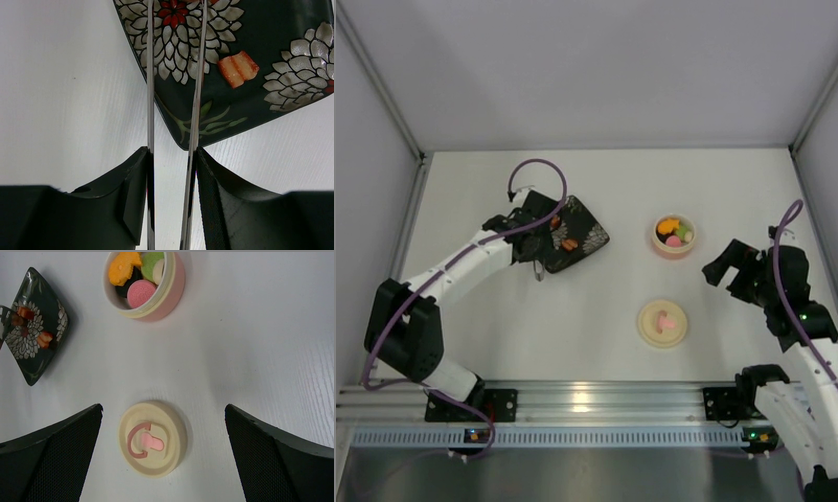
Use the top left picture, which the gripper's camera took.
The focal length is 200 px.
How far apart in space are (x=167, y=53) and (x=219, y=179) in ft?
0.53

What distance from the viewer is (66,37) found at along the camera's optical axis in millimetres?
212

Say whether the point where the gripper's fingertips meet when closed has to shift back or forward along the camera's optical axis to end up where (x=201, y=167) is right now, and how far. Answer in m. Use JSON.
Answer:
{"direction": "back", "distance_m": 0.030}

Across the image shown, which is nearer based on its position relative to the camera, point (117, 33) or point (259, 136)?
point (117, 33)

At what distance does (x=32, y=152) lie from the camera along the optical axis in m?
0.24

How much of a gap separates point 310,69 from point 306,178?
145 millimetres

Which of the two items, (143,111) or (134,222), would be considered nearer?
(134,222)

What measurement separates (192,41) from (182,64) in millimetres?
25

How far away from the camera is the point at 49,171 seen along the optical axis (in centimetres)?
25.1

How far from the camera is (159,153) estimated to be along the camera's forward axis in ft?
0.82

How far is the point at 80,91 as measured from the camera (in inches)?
8.96

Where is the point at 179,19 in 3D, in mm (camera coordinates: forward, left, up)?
(205, -10, 107)

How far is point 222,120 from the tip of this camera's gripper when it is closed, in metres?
0.10

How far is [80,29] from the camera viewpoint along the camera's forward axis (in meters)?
0.21

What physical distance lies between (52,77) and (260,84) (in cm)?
22.9

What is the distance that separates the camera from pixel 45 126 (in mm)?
236

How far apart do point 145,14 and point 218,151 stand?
174mm

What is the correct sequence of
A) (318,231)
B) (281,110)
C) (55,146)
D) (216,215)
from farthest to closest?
(55,146) > (281,110) > (216,215) > (318,231)

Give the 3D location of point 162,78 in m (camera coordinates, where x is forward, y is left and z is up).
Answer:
(0.213, 0.008, 0.049)

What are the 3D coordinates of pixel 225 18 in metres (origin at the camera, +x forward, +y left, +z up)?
(0.208, -0.057, 0.110)

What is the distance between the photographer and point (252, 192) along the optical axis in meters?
0.07

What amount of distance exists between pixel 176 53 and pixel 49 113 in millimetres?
159

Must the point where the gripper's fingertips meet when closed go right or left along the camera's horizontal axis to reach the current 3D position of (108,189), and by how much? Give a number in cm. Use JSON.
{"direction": "left", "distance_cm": 2.3}

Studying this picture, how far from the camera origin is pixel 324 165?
266 mm

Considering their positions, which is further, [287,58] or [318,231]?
[287,58]

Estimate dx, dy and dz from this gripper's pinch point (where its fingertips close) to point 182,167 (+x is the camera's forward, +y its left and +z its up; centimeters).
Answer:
(10.8, -1.6, -3.4)

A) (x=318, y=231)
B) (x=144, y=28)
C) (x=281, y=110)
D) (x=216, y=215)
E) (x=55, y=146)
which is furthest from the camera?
(x=55, y=146)
